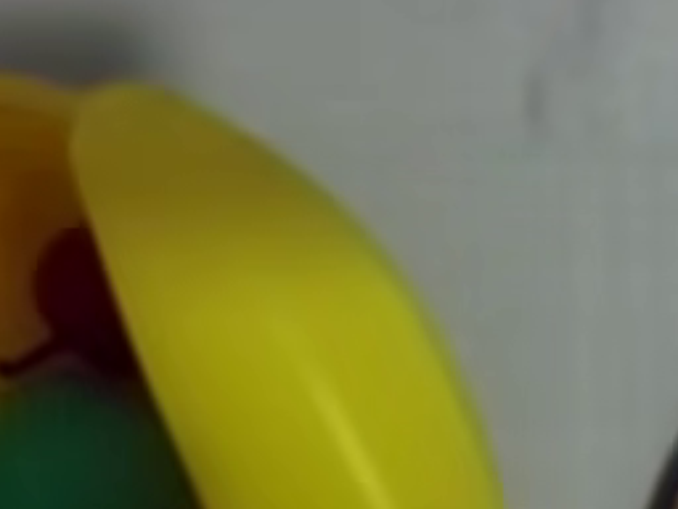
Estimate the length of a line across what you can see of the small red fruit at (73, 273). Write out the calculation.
Real size ≈ 4.0 cm
Edge pixels: (68, 352), (76, 228)
Size in pixels = √((76 - 68)² + (352 - 228)²) = 124 px
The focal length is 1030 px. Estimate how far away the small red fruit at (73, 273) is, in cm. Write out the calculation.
Distance from the camera = focal length · real size / size in pixels = 1030 · 4.0 / 124 = 33.2 cm
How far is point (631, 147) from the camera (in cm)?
35.9
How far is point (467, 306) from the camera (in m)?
0.36
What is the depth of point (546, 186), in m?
0.36
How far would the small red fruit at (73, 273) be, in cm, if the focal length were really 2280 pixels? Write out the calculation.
Distance from the camera = focal length · real size / size in pixels = 2280 · 4.0 / 124 = 73.5 cm
